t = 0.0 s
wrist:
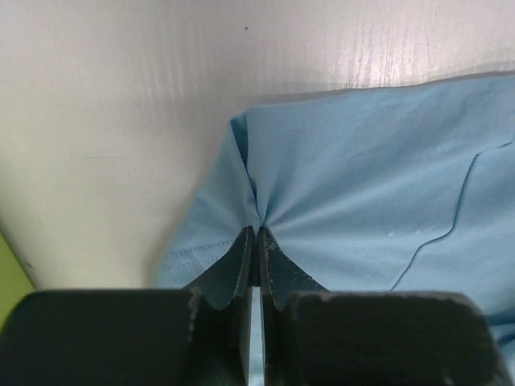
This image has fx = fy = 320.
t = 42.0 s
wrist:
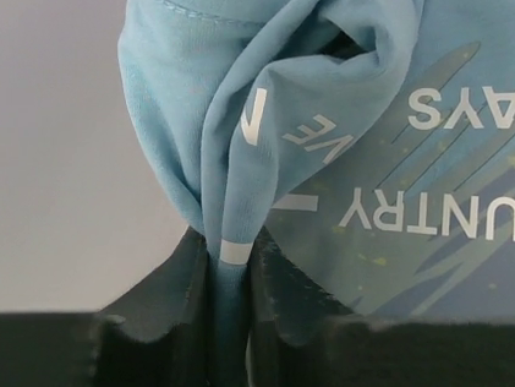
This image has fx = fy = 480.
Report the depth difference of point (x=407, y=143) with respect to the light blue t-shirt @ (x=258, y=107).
Point (x=407, y=143) is more remote from the camera than the light blue t-shirt @ (x=258, y=107) by 4 cm.
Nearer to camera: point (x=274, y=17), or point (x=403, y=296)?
Weighing point (x=274, y=17) against point (x=403, y=296) for camera distance, the nearer is point (x=274, y=17).
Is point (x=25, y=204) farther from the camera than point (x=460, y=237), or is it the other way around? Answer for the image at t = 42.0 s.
Between point (x=25, y=204) and point (x=460, y=237), the object deeper in the scene is point (x=25, y=204).
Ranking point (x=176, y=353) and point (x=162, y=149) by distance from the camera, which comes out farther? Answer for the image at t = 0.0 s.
From the camera's viewpoint, the farther of point (x=176, y=353) and point (x=162, y=149) is point (x=162, y=149).
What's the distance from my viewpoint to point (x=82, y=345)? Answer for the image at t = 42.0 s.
Seen from the camera, point (x=82, y=345) lies at a depth of 3 cm.
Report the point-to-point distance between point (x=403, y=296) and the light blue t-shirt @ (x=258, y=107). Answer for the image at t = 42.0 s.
The real-world distance between point (x=403, y=296) and the light blue t-shirt @ (x=258, y=107) is approximately 9 cm.
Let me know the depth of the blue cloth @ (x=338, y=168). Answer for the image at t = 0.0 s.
The blue cloth @ (x=338, y=168) is at a depth of 14 cm.
